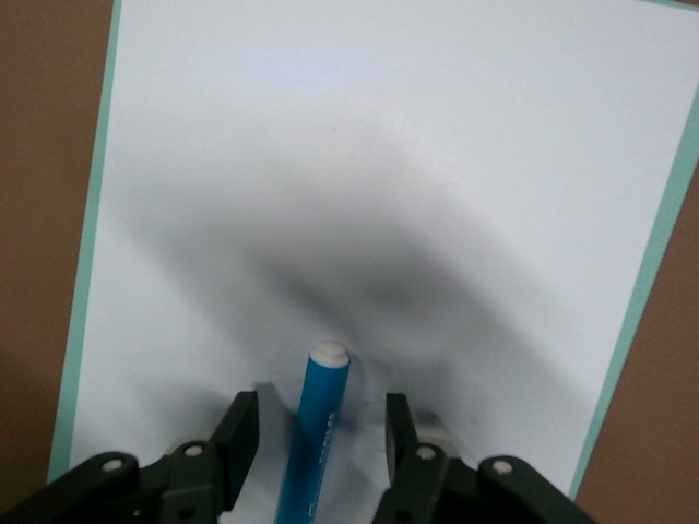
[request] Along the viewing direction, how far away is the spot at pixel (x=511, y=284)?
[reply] 16.3cm
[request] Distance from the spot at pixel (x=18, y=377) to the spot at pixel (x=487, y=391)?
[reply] 20.0cm
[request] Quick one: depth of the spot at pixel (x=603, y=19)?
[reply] 14.8cm
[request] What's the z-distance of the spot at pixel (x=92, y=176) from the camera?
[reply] 16.7cm
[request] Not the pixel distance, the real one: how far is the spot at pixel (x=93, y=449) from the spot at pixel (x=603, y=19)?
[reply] 26.6cm
